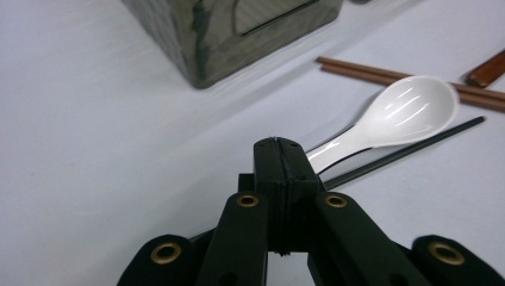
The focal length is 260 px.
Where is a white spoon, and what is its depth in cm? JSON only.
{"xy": [412, 110], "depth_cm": 16.9}
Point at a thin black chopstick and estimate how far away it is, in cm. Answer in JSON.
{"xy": [342, 179], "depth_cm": 16.0}
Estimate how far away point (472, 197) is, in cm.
15.7
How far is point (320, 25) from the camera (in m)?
0.223
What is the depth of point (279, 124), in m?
0.179
